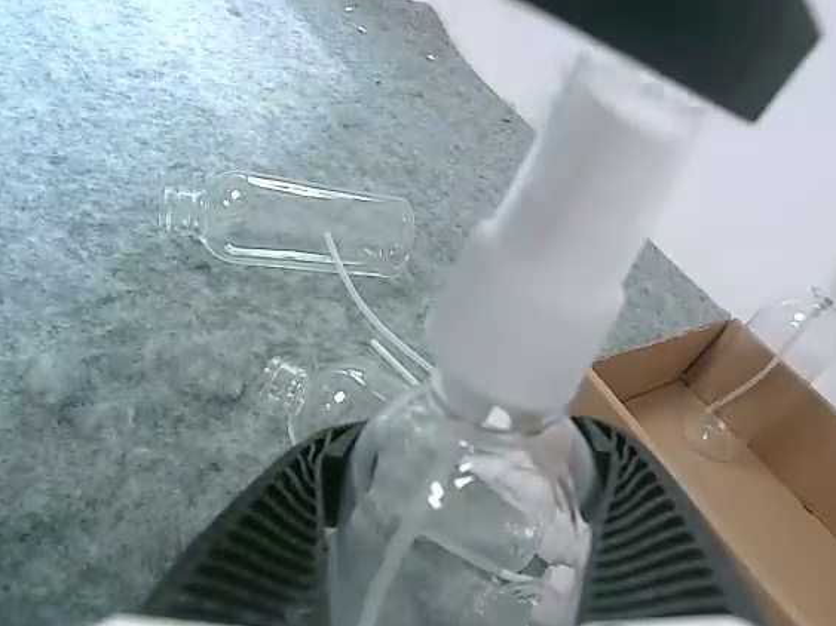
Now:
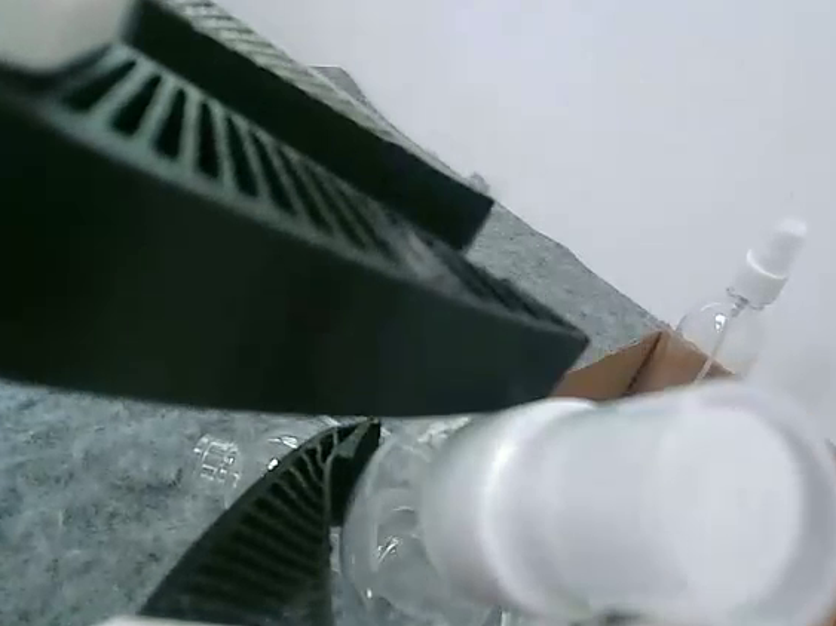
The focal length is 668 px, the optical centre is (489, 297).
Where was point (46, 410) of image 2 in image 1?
[123, 308]
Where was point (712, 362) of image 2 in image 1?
[778, 361]
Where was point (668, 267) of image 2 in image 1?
[739, 255]
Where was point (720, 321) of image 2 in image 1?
[799, 319]
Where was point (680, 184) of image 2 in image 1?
[767, 171]
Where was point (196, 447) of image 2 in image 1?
[266, 367]
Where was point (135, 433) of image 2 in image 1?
[206, 343]
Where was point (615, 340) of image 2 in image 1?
[675, 322]
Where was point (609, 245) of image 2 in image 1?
[680, 224]
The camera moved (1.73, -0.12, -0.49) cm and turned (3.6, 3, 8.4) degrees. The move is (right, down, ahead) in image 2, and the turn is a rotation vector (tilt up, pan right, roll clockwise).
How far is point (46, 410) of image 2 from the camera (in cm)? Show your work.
Match in image 1: (123, 308)
Lens distortion: small
With the camera's turn undone = (123, 308) rotated by (-3.6, -3, -8.4) degrees = (83, 409)
Parallax in x = 83 − 46 = 37 px
Pixels from centre = 83 − 489 = -406 px
Depth = (focal length × move right − pixels from centre × move ahead) ÷ parallax = (668 × 1.73 − (-406) × (-0.49)) ÷ 37 = (1155.64 − 198.94) ÷ 37 = 956.7 ÷ 37 = 25.9 cm
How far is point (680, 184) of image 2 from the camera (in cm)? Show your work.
Match in image 1: (767, 171)
Lens distortion: small
With the camera's turn undone = (767, 171) rotated by (-3.6, -3, -8.4) degrees = (706, 180)
Parallax in x = 706 − 680 = 26 px
Pixels from centre = 706 − 489 = 217 px
Depth = (focal length × move right − pixels from centre × move ahead) ÷ parallax = (668 × 1.73 − 217 × (-0.49)) ÷ 26 = (1155.64 − (-106.33)) ÷ 26 = 1261.97 ÷ 26 = 48.5 cm
